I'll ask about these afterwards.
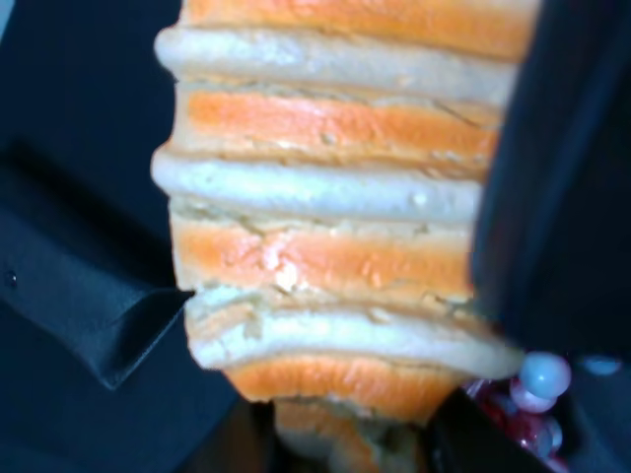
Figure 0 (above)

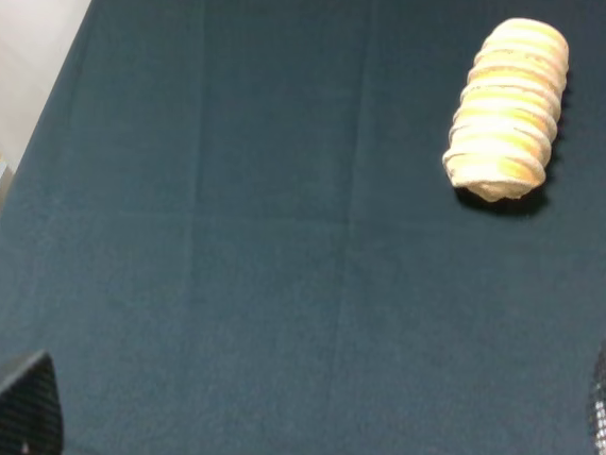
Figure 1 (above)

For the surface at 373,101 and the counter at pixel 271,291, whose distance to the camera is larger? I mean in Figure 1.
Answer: The surface at 373,101 is farther.
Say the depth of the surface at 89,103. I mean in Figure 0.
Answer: Approximately 15.4 inches.
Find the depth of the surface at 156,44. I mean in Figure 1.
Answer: Somewhere near 19.7 inches.
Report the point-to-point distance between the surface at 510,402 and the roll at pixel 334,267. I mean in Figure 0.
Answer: ~8.0 inches
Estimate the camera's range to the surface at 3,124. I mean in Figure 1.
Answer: I'd estimate 32.5 inches.
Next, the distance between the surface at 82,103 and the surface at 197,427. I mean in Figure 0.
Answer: The distance is about 8.6 inches.
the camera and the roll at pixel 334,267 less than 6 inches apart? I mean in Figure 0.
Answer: Yes.
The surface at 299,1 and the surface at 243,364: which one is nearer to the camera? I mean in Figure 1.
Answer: The surface at 243,364 sits closer.
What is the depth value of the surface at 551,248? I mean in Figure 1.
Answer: It's roughly 15.9 inches from the lens.
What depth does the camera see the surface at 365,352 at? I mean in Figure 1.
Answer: Close to 14.7 inches.
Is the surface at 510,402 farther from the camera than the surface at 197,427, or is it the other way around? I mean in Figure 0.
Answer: That's the surface at 197,427.
